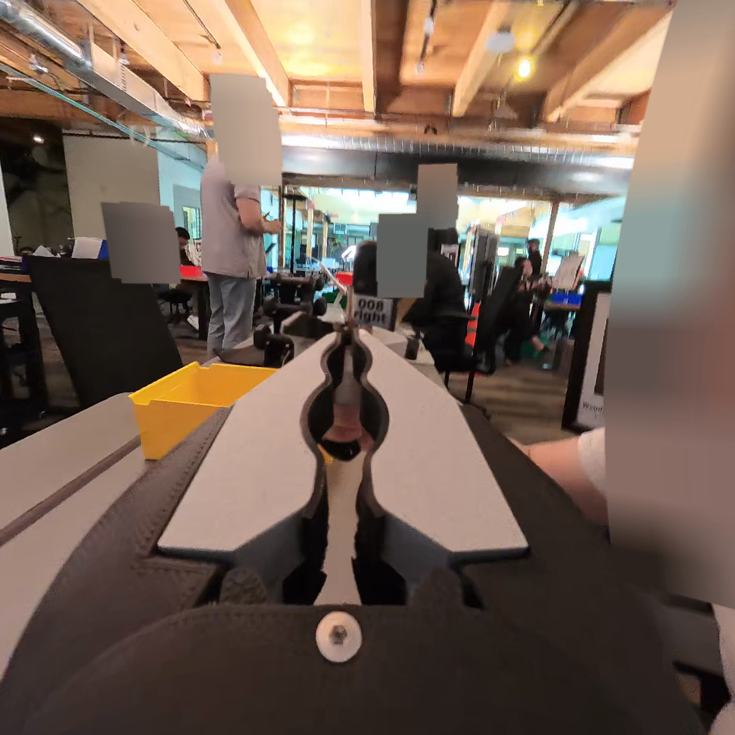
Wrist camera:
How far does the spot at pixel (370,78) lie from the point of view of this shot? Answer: 4.454 m
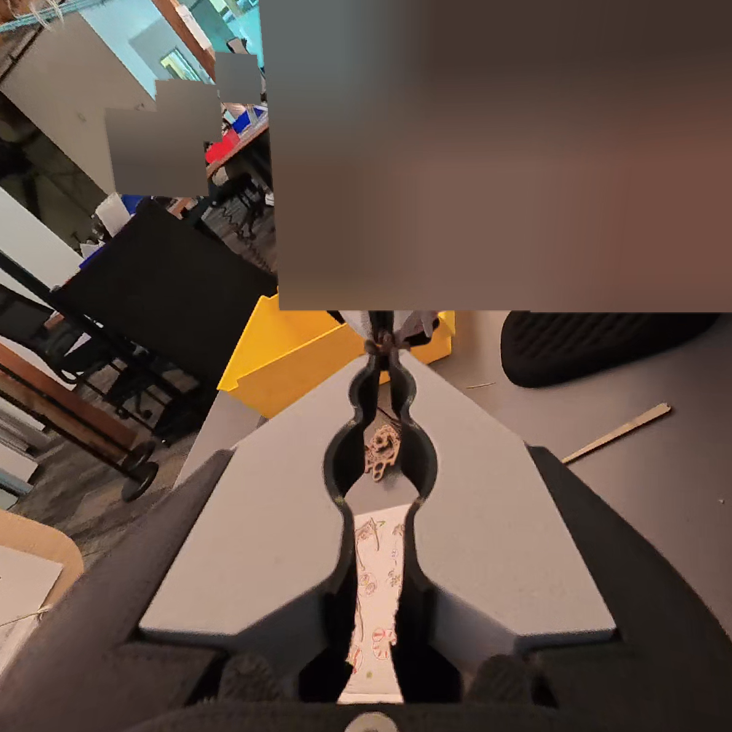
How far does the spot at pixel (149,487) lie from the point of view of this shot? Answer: 2.622 m
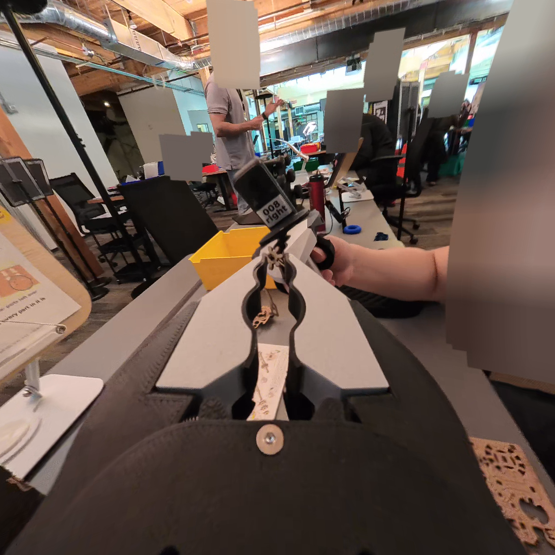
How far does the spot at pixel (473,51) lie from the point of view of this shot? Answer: 4.755 m
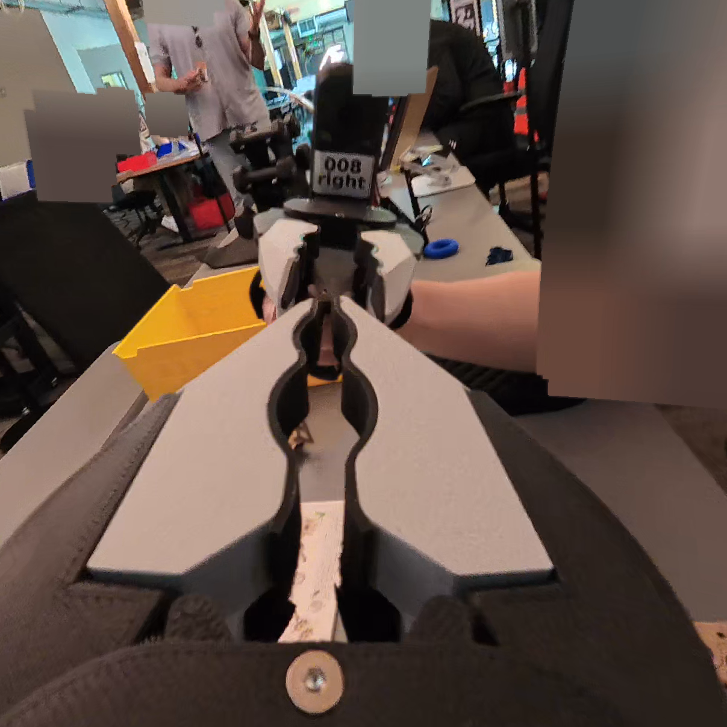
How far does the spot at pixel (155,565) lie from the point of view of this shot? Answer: 0.065 m
